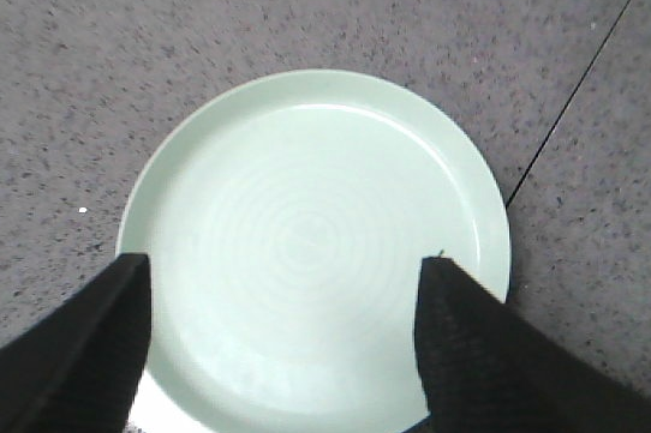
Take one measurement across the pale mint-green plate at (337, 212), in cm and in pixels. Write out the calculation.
Physical size ≈ 19.2 cm
Edges: (201, 421), (414, 94)
Apparent size = √((414 − 201)² + (421 − 94)²) = 390 px
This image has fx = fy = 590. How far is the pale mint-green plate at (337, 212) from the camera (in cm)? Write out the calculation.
Depth = focal length × physical size / apparent size = 590 × 19.2 / 390 = 29.0 cm
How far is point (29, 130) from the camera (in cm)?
36.8
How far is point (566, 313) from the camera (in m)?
0.278
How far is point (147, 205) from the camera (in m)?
0.323
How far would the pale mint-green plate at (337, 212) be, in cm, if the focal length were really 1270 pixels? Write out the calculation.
Depth = focal length × physical size / apparent size = 1270 × 19.2 / 390 = 62.5 cm
